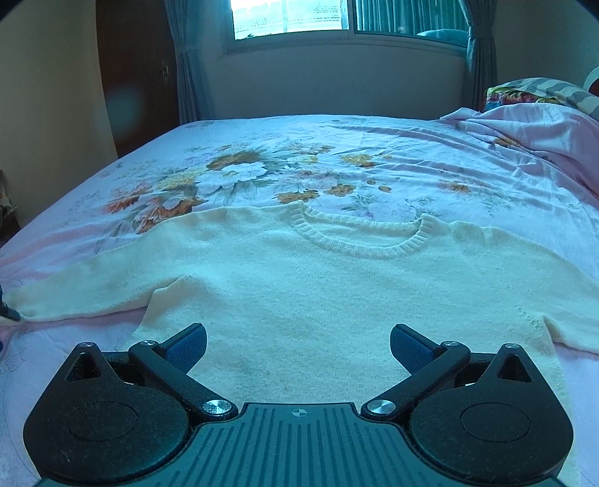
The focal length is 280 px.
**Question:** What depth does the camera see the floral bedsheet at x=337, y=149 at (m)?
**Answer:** 0.584 meters

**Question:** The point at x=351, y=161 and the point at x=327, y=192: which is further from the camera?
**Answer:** The point at x=351, y=161

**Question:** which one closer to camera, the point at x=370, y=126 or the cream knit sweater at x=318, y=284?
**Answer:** The cream knit sweater at x=318, y=284

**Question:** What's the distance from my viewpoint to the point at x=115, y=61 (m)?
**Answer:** 1.538 meters

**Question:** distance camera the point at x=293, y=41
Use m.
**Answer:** 1.396 meters

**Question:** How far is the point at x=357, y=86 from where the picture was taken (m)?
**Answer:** 1.475 meters

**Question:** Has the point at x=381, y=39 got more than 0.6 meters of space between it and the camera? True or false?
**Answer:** True

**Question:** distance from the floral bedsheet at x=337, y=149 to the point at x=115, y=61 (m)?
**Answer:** 2.388 meters

